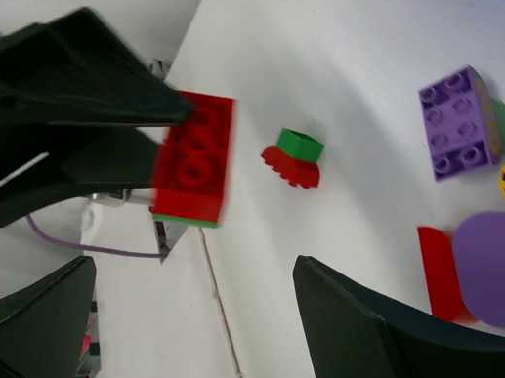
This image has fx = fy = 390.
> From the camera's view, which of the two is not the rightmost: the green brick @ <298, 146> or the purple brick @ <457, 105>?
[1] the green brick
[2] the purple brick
[1]
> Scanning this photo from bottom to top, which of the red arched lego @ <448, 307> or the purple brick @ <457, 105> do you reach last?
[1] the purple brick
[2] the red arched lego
[1]
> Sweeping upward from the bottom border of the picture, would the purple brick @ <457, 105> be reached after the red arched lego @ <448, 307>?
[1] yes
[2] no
[1]
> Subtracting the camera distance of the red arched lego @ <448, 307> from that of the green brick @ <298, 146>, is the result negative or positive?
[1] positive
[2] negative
[1]
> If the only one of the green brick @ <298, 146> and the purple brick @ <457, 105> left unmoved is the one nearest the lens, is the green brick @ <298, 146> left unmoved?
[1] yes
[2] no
[2]
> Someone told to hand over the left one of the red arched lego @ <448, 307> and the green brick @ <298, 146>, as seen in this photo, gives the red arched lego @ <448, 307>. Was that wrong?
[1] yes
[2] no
[1]
